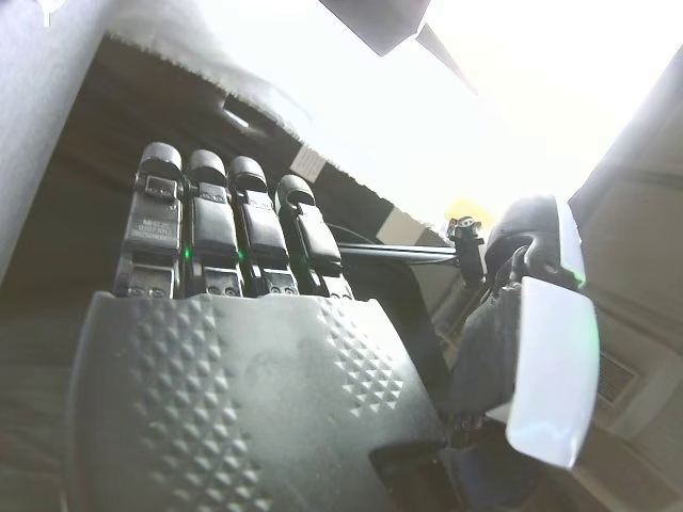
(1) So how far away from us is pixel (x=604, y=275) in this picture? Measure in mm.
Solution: The z-distance from the camera to pixel (x=604, y=275) is 1607 millimetres.
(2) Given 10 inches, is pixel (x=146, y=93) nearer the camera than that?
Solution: No.
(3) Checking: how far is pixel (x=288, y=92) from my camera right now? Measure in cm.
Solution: The depth of pixel (x=288, y=92) is 50.4 centimetres.
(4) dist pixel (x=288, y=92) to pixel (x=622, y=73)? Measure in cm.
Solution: Straight-line distance, pixel (x=288, y=92) to pixel (x=622, y=73): 66.0 centimetres.
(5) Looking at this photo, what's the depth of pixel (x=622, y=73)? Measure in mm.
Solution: Looking through the camera, pixel (x=622, y=73) is about 674 millimetres away.
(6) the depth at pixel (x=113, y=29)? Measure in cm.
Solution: In camera coordinates, pixel (x=113, y=29) has a depth of 41.1 centimetres.
